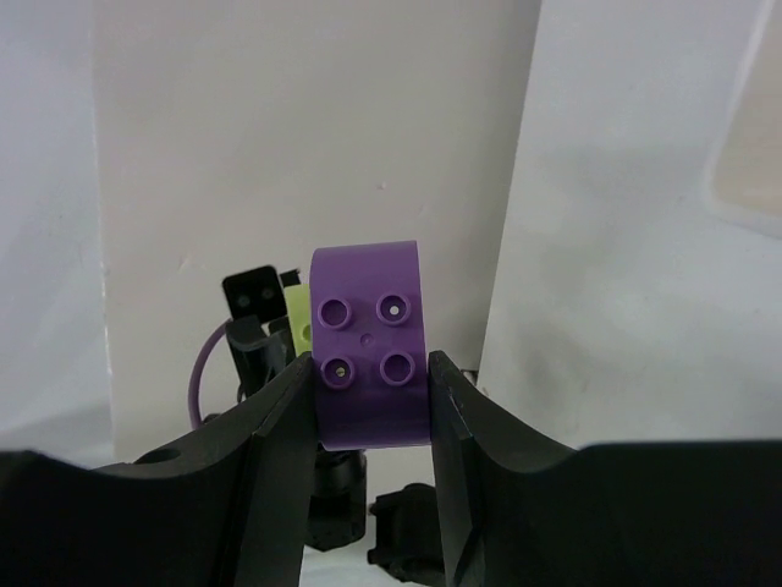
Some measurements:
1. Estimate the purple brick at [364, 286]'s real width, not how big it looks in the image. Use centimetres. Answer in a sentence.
My estimate is 3.0 cm.
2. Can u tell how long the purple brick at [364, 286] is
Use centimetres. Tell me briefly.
5.6 cm.
